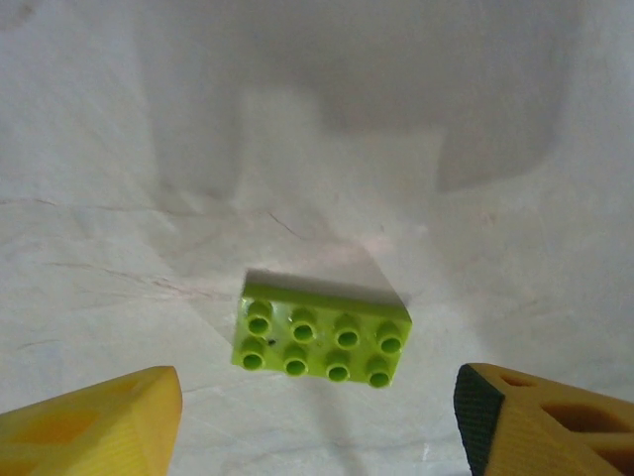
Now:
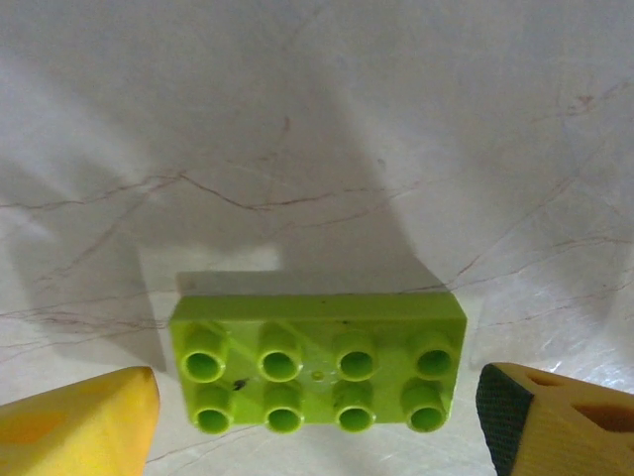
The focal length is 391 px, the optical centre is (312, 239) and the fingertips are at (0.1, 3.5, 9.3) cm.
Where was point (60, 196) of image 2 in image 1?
[191, 209]
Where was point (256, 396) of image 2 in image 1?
[279, 352]
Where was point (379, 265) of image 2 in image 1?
[369, 284]
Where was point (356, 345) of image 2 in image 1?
[350, 328]
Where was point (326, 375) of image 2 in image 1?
[325, 345]
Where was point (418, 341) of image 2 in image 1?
[383, 332]
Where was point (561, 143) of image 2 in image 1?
[478, 237]
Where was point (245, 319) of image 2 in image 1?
[287, 303]
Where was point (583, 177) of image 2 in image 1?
[486, 257]
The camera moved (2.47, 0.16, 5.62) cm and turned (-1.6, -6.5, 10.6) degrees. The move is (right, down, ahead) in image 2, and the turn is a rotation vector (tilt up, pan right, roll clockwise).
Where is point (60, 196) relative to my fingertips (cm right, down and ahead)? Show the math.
Same point in image 1: (191, 209)
Lens distortion: small
Corrected for the turn = (191, 209) rotated by (1.6, 6.5, -10.6) degrees = (233, 217)
Disparity in x = 233 − 60 = 173 px
Pixels from centre = 233 − 312 = -79 px
Depth = (focal length × move right − pixels from centre × move ahead) / disparity = (391 × 2.47 − (-79) × 5.62) / 173 = (965.77 − (-443.98)) / 173 = 1409.75 / 173 = 8.1 cm
Right of the camera = (x − centre x) × depth / focal length = (60 − 312) × 8.1 / 391 = -5.2 cm
Down from the camera = (y − centre y) × depth / focal length = (196 − 239) × 8.1 / 391 = -0.9 cm
From the fingertips = (right, down, depth) − fingertips = (-5.2, -0.9, 8.1) − (0.1, 3.5, 9.3) = (-5.3, -4.4, -1.2) cm
Between the fingers? no
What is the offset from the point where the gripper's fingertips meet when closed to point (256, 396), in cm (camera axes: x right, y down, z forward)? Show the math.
Same point in image 1: (279, 352)
Lens distortion: small
Corrected for the turn = (279, 352) rotated by (1.6, 6.5, -10.6) degrees = (343, 340)
Disparity in x = 343 − 256 = 87 px
Pixels from centre = 343 − 312 = 31 px
Depth = (focal length × move right − pixels from centre × move ahead) / disparity = (391 × 2.47 − 31 × 5.62) / 87 = (965.77 − 174.22) / 87 = 791.55 / 87 = 9.1 cm
Right of the camera = (x − centre x) × depth / focal length = (256 − 312) × 9.1 / 391 = -1.3 cm
Down from the camera = (y − centre y) × depth / focal length = (396 − 239) × 9.1 / 391 = 3.7 cm
From the fingertips = (right, down, depth) − fingertips = (-1.3, 3.7, 9.1) − (0.1, 3.5, 9.3) = (-1.4, 0.2, -0.2) cm
Between the fingers? yes
